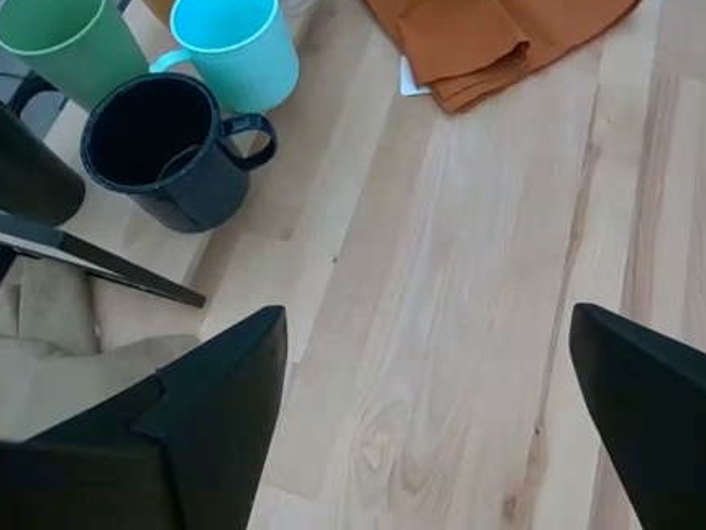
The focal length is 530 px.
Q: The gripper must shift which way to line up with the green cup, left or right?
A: left
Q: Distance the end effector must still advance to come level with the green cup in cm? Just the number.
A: 30.1
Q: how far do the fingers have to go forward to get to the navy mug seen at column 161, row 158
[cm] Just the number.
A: 34.6
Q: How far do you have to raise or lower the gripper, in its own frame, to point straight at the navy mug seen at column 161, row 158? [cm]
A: 3.3 down
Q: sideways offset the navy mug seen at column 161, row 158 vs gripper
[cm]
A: 19.8 left
